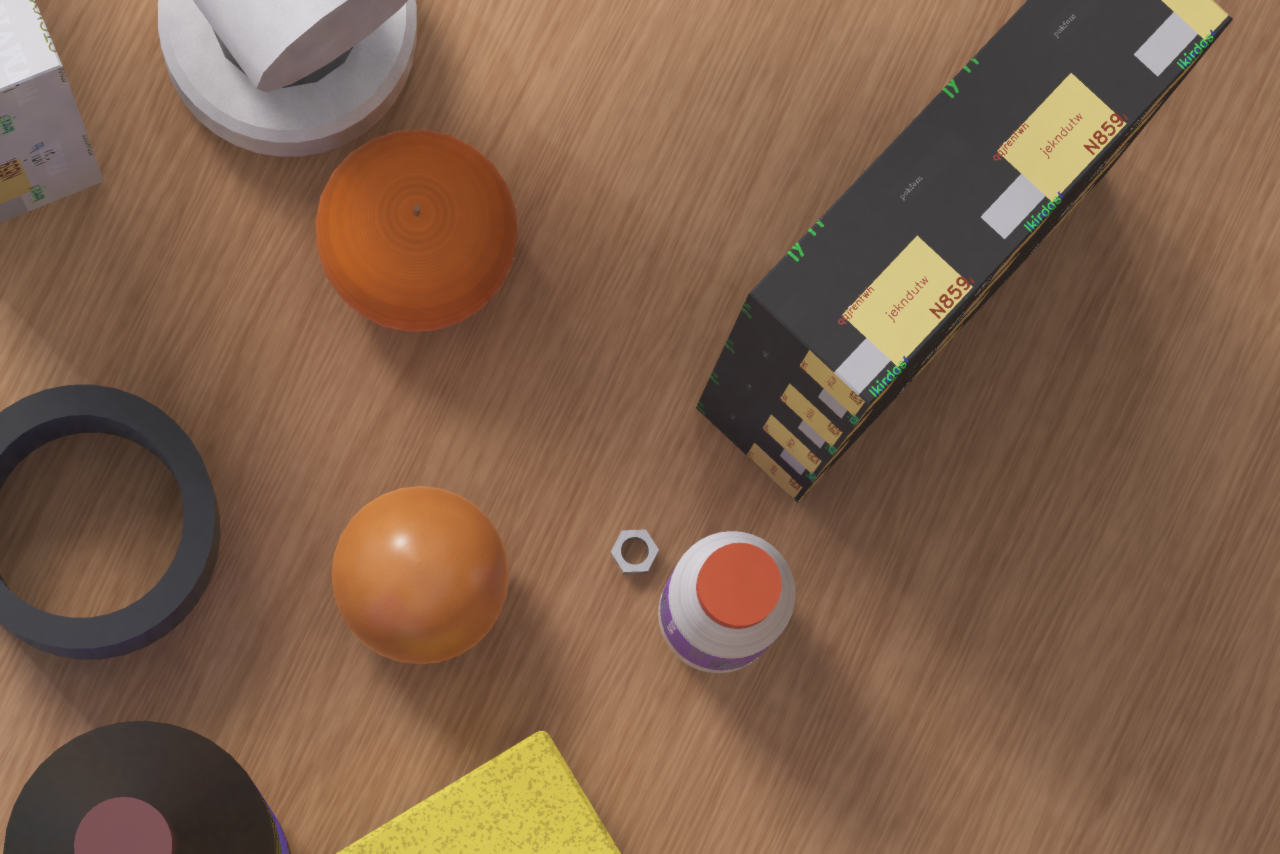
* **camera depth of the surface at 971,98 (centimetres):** 141
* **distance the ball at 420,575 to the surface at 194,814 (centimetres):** 24
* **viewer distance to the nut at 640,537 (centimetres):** 164
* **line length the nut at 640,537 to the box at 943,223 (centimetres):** 28
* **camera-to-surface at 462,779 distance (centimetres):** 159
